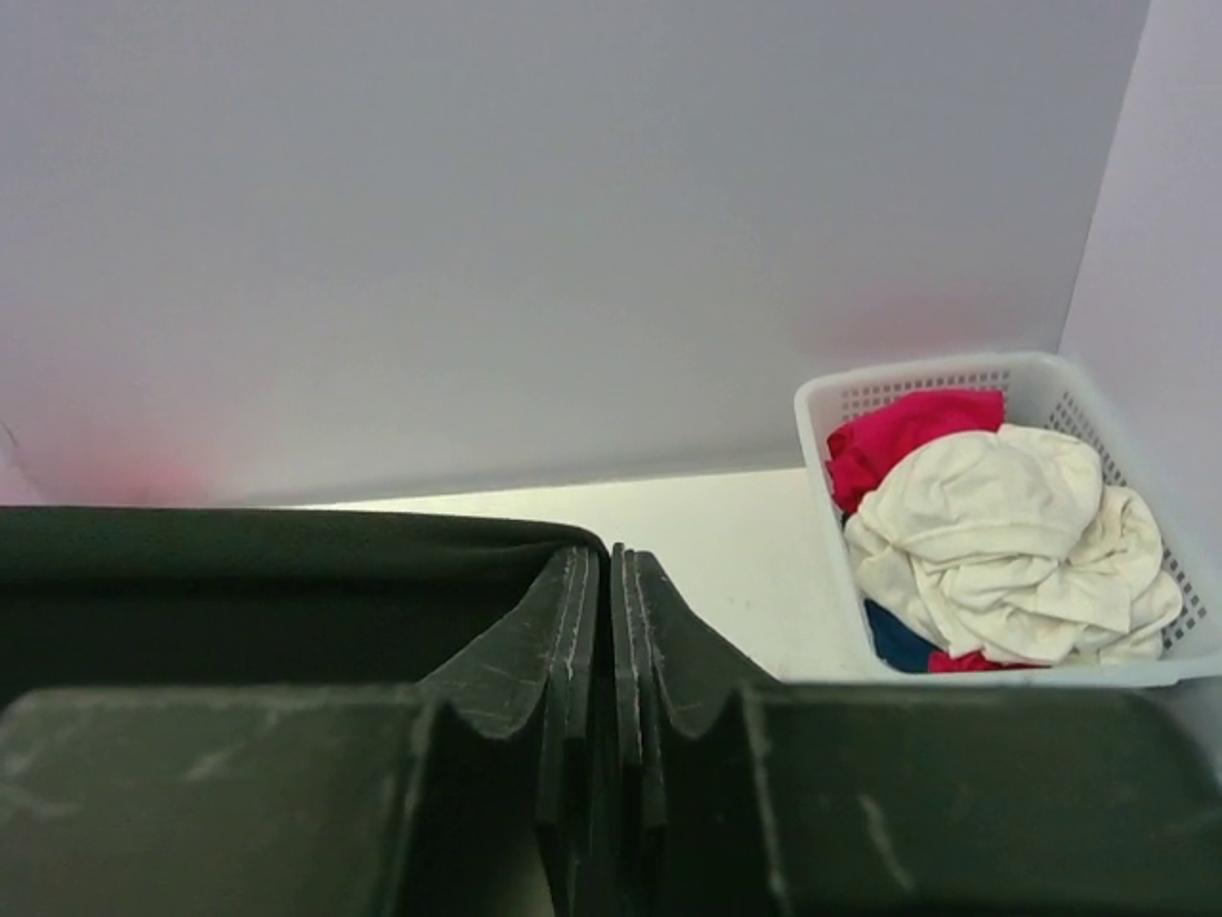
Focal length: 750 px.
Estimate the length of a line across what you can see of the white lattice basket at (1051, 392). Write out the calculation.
True size ≈ 25.9 cm
Opposite edges: (828, 548), (1162, 508)
Apparent size = √((1162 − 828)² + (548 − 508)²) = 336 px
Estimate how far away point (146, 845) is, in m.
0.028
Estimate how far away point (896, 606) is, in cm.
64.0
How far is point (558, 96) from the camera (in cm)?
58.2
